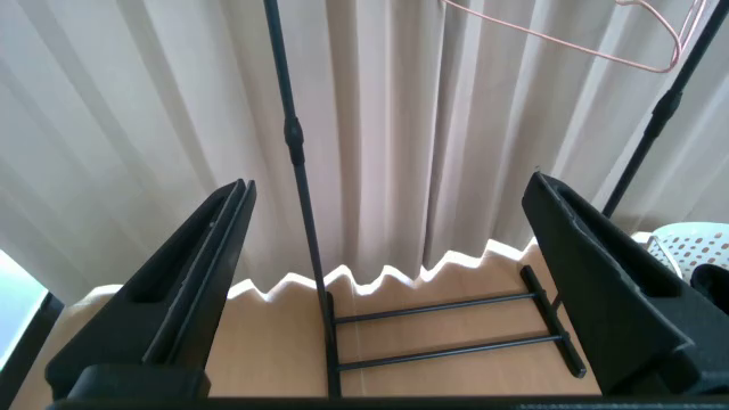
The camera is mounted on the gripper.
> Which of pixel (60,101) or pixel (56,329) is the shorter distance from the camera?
pixel (60,101)
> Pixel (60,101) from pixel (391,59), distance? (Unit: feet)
2.6
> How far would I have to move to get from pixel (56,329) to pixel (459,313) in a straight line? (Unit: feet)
4.9
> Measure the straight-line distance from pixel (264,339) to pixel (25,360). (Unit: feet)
2.6
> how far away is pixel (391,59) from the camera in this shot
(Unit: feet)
2.9
